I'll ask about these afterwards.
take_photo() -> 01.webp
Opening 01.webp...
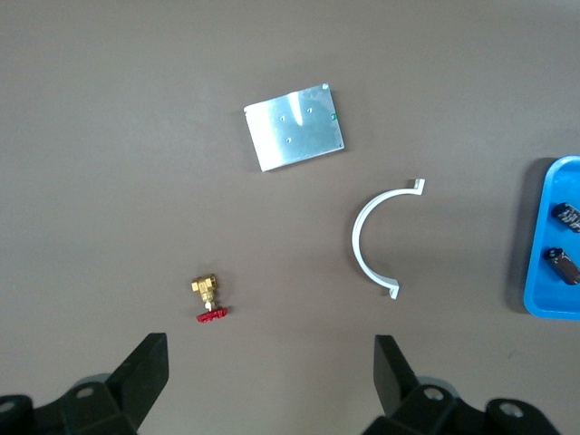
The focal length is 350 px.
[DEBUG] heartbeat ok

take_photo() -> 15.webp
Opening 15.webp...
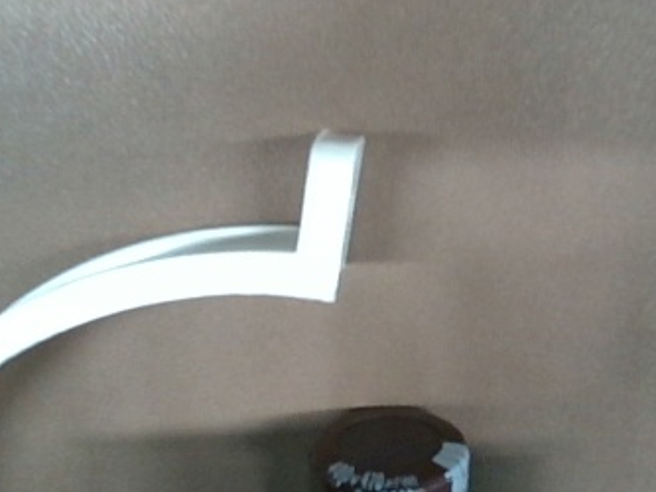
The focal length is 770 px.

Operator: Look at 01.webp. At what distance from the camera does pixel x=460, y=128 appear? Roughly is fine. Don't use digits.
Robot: five hundred fifty-seven millimetres
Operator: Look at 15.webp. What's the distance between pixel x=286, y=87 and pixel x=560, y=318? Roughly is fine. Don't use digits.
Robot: sixty-nine millimetres
